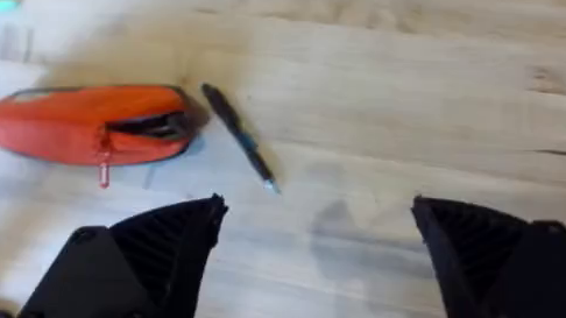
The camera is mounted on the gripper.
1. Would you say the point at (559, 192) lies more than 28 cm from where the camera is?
yes
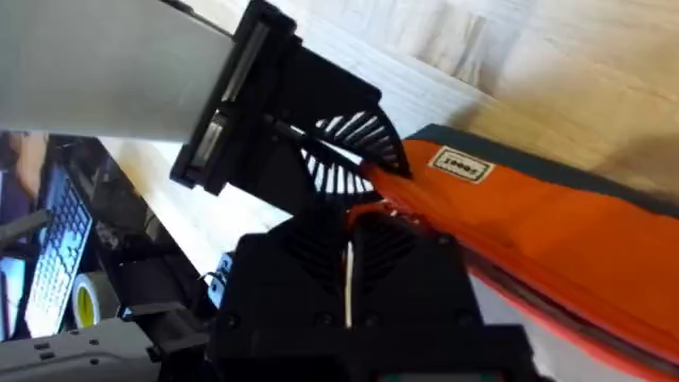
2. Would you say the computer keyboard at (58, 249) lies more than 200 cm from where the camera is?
no
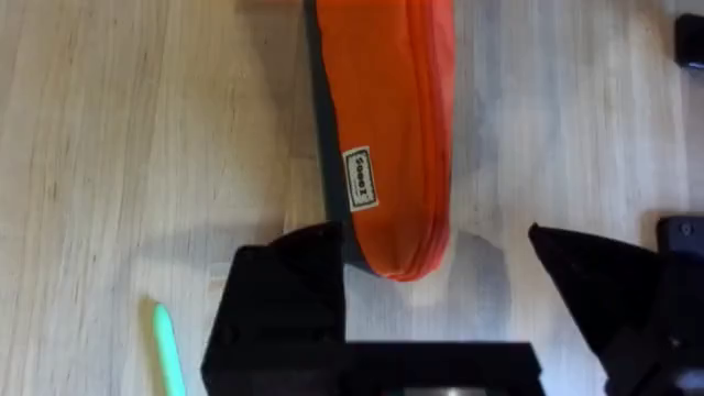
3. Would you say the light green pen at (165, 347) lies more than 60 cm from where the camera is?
no
